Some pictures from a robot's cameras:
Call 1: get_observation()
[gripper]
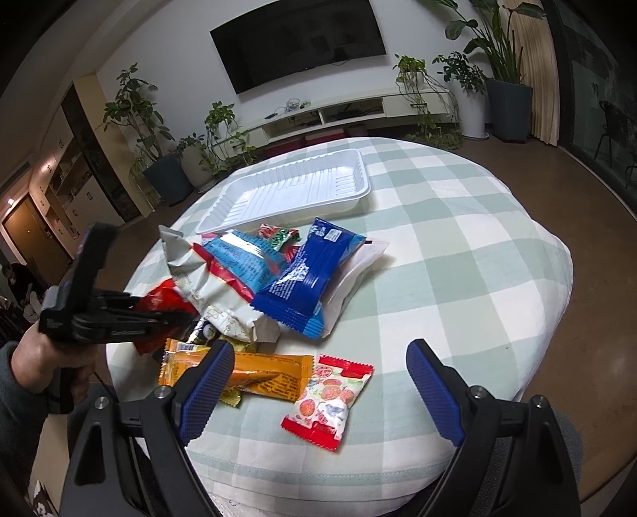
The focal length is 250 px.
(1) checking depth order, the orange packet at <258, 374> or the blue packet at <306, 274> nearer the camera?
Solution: orange packet
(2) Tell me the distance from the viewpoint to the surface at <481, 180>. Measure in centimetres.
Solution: 30.6
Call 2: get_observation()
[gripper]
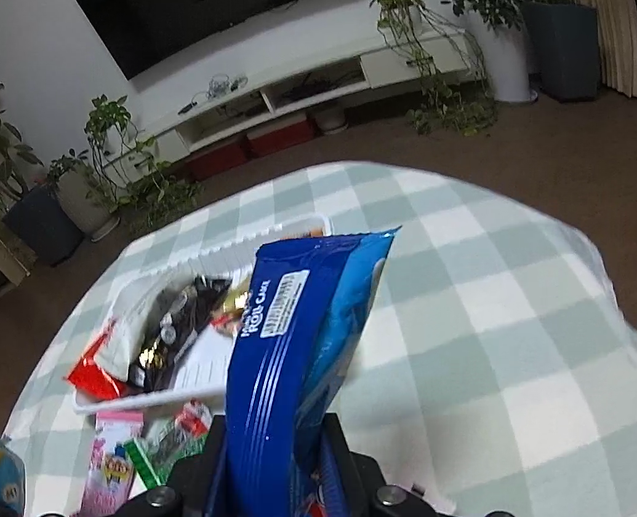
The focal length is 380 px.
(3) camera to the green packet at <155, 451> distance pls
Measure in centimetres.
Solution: 23.9
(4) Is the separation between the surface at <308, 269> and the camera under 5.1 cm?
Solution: Nope.
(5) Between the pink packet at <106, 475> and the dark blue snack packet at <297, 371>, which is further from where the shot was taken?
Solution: pink packet
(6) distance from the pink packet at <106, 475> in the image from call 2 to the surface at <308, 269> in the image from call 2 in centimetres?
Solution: 25.7
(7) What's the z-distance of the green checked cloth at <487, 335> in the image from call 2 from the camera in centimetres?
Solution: 25.3
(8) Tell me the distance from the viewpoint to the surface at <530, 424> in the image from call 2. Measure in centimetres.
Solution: 19.1
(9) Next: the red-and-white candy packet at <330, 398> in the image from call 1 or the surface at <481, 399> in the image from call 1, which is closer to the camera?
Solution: surface at <481, 399> in the image from call 1
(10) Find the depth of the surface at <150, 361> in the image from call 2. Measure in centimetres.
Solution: 30.1
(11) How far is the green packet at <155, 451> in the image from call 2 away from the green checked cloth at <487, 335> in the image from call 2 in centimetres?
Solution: 26.5
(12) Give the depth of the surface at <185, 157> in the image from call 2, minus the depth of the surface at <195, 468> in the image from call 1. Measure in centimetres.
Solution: 189.3
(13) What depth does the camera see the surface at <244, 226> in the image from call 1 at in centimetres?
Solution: 34.4
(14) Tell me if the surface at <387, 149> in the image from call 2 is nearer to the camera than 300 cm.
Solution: Yep.
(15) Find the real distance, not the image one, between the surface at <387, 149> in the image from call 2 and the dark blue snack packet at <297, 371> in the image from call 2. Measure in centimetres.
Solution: 167.8
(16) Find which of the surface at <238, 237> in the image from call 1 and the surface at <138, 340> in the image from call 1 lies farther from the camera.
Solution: surface at <238, 237> in the image from call 1
